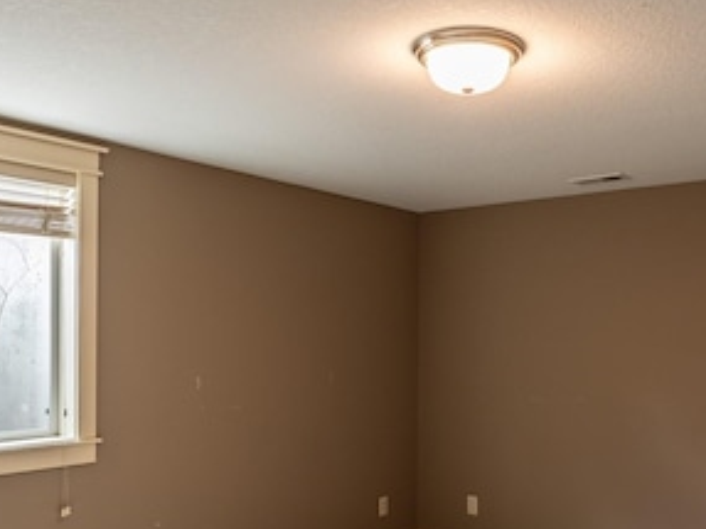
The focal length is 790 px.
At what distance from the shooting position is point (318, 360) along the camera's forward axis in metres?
4.57

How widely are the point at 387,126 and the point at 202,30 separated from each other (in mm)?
1070

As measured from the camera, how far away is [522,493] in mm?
4627

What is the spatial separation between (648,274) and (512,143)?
1313 millimetres

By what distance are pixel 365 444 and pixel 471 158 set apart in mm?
1954

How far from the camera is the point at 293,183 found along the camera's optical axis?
14.7 ft

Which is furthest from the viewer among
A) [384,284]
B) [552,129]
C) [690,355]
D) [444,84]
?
[384,284]

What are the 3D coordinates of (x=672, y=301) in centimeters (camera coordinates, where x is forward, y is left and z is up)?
(413, -173, -19)

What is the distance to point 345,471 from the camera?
466cm

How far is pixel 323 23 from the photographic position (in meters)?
2.27

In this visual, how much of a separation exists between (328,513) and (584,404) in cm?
162

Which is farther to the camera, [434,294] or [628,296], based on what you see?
[434,294]

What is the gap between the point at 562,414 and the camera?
4.52 m

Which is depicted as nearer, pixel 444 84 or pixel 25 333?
pixel 444 84

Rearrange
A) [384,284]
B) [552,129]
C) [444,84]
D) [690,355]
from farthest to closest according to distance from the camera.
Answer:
[384,284]
[690,355]
[552,129]
[444,84]

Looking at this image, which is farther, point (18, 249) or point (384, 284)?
point (384, 284)

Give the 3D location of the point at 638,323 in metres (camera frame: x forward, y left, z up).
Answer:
(4.26, -1.59, -0.32)

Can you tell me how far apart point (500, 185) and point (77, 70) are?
7.73ft

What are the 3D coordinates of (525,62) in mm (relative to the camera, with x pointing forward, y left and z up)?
(2513, -543, 621)

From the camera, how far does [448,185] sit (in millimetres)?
4438

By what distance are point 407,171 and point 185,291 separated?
1237 millimetres

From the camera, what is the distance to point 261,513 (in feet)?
13.7

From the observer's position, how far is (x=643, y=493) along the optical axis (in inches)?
162
